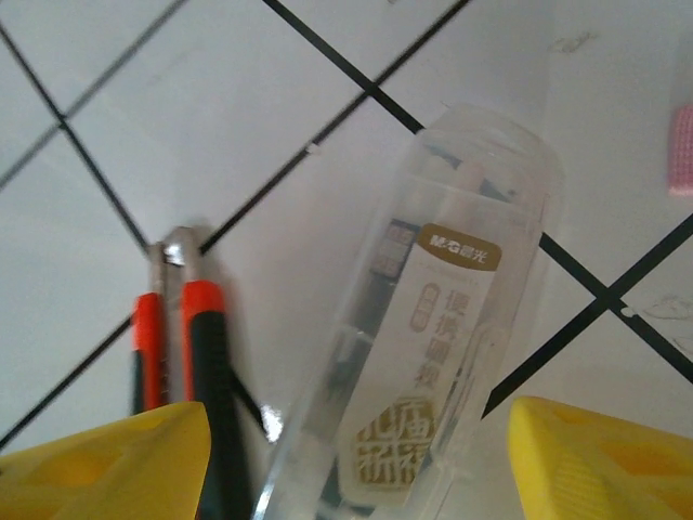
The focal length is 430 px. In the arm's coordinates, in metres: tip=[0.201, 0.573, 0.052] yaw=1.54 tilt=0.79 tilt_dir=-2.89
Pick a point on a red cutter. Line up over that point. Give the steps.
Red cutter: pixel (200, 359)
Going straight down, the gripper lands at: (373, 417)
Error right in the picture ≈ -0.055 m
Error up in the picture ≈ 0.016 m
Picture right, in the arm's axes = (cos(yaw), sin(yaw)) = (cos(1.54), sin(1.54)) = (0.031, 1.000)
Picture up, in the arm's axes = (-sin(yaw), cos(yaw)) = (-1.000, 0.031)
Move = error right × picture right + error up × picture up = -0.055 × (0.031, 1.000) + 0.016 × (-1.000, 0.031) = (-0.018, -0.055) m
Goal = tip + move = (0.201, 0.573) + (-0.018, -0.055) = (0.183, 0.518) m
Distance to move = √((-0.018)² + (-0.055)²) = 0.058 m
Lined up before the move (within 0.02 m)? 0.058 ≥ 0.02, so no
